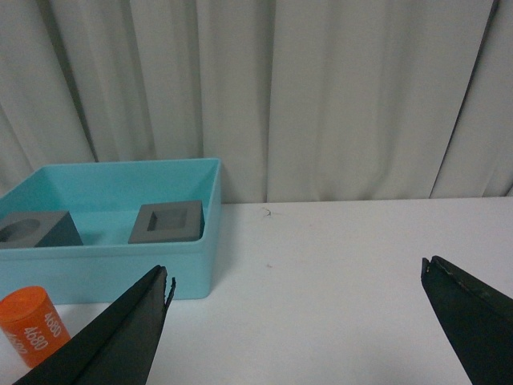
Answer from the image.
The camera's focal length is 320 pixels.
The orange cylinder seen at 33,326: nearer than 19 inches to the end effector's fingertips?
Answer: yes
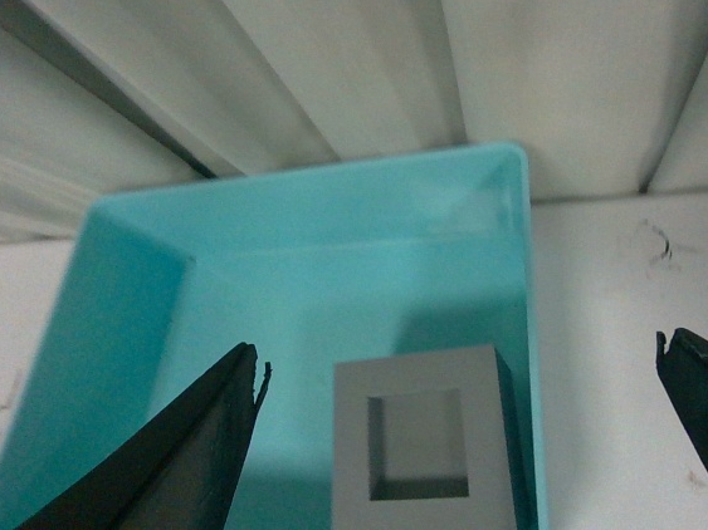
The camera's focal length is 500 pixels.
The turquoise bin seen at 326,265: nearer than 6 inches to the end effector's fingertips?
Answer: no
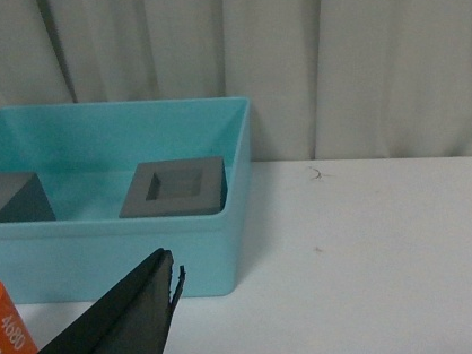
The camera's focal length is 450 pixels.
The blue box seen at 32,267: nearer than 7 inches to the end effector's fingertips?
Answer: no
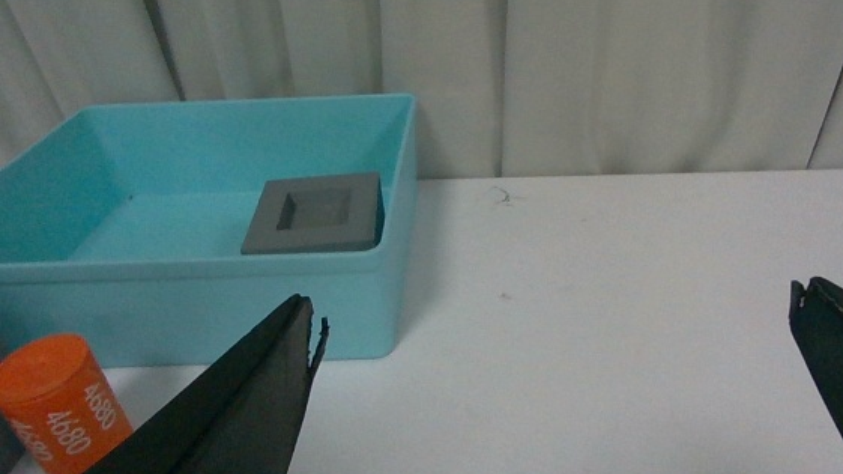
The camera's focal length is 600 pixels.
The square-recess gray cube seen at 319,214: nearer than 6.6 inches to the end effector's fingertips?
Answer: no
